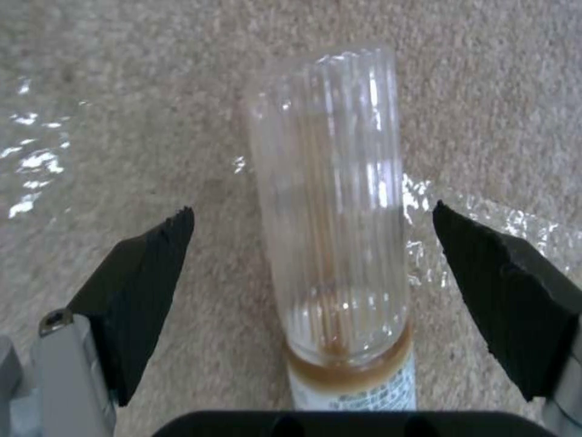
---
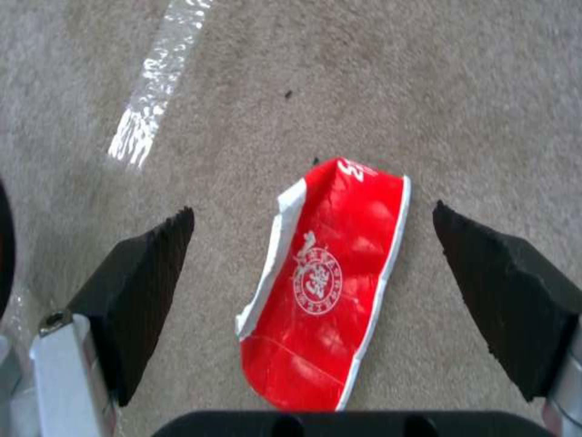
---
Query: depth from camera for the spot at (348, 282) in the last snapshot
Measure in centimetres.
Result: 23.2 cm
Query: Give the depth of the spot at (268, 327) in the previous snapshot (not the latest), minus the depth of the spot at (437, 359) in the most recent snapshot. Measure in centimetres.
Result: -8.5 cm
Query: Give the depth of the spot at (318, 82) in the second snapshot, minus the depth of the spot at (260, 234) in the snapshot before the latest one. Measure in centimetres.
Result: 12.2 cm
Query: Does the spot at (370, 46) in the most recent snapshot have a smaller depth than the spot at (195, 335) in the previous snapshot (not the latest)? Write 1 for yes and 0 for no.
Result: 0
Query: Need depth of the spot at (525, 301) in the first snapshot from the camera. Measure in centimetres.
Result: 8.0 cm
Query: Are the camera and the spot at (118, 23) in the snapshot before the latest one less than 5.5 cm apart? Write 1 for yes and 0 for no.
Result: 0
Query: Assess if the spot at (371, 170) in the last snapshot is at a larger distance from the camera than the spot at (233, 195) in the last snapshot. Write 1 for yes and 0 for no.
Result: 0
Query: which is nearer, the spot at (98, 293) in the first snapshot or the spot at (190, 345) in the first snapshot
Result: The spot at (98, 293) in the first snapshot
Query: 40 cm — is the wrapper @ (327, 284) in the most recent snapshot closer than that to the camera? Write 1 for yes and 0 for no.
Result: 1
